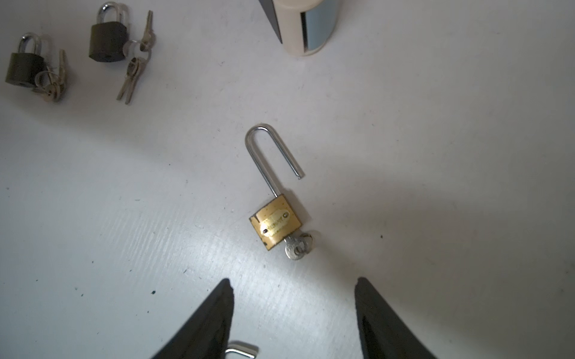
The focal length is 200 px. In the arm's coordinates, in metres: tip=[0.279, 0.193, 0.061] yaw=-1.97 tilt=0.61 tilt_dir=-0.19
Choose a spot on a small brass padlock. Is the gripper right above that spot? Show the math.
Small brass padlock: pixel (274, 221)
Spot straight below the gripper: (302, 259)
Offset right in the picture ≈ -0.018 m
Offset up in the picture ≈ 0.026 m
Picture right, in the arm's axes = (cos(yaw), sin(yaw)) = (cos(-1.97), sin(-1.97)) = (-0.389, -0.921)
Picture up, in the arm's axes = (-sin(yaw), cos(yaw)) = (0.921, -0.389)
Move = offset right · picture right + offset up · picture up = -0.018 · (-0.389, -0.921) + 0.026 · (0.921, -0.389) = (0.031, 0.006) m
Target = tip + move = (0.279, 0.193) + (0.031, 0.006) = (0.310, 0.199) m
Length of the move = √(0.031² + 0.006²) = 0.032 m
Lined up (within 0.02 m)? 0.032 ≥ 0.02, so no
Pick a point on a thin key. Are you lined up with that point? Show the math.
Thin key: pixel (134, 62)
Spot straight below the gripper: (302, 259)
Offset right in the picture ≈ -0.152 m
Offset up in the picture ≈ 0.156 m
Picture right, in the arm's axes = (cos(yaw), sin(yaw)) = (cos(-1.97), sin(-1.97)) = (-0.389, -0.921)
Picture up, in the arm's axes = (-sin(yaw), cos(yaw)) = (0.921, -0.389)
Move = offset right · picture right + offset up · picture up = -0.152 · (-0.389, -0.921) + 0.156 · (0.921, -0.389) = (0.203, 0.079) m
Target = tip + move = (0.279, 0.193) + (0.203, 0.079) = (0.482, 0.272) m
Length of the move = √(0.203² + 0.079²) = 0.218 m
Lined up (within 0.02 m)? 0.218 ≥ 0.02, so no
